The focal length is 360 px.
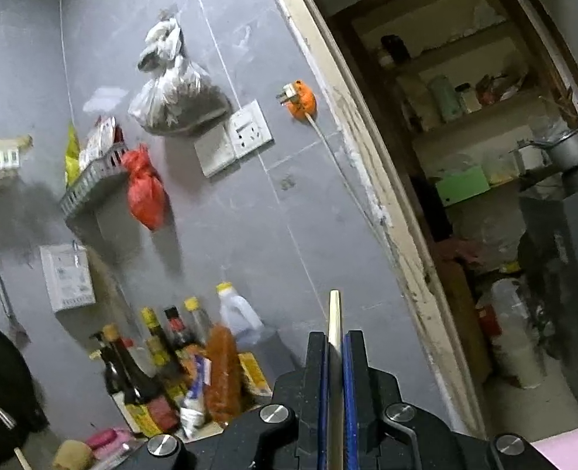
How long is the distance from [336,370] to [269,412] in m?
0.035

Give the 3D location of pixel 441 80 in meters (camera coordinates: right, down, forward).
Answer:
(0.765, -0.811, 1.616)

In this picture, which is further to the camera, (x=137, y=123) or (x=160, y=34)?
(x=137, y=123)

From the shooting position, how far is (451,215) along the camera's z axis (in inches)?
64.98

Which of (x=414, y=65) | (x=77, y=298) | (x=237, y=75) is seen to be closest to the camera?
(x=237, y=75)

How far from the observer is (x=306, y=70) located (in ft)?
1.955

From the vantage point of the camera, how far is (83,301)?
0.765m

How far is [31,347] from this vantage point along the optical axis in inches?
25.69

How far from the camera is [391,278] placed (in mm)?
590

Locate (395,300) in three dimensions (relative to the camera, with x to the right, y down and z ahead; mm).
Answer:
(181, 112, 592)

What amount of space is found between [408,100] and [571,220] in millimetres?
1197

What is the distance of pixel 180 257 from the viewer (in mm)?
800

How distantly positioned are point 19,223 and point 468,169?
1749 millimetres

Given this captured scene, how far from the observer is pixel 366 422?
0.245 feet

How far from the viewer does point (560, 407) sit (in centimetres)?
98.9

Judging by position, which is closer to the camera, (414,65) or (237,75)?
(237,75)

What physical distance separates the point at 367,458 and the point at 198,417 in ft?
2.244

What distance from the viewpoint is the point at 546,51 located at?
1233mm

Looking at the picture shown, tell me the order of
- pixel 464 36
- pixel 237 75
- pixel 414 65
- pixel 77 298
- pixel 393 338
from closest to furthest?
1. pixel 393 338
2. pixel 237 75
3. pixel 77 298
4. pixel 464 36
5. pixel 414 65

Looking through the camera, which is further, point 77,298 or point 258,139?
point 77,298

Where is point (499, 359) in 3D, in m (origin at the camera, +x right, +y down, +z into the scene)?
(0.910, 0.540, 1.304)

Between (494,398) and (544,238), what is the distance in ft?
2.689

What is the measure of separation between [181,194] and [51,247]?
39.4 cm
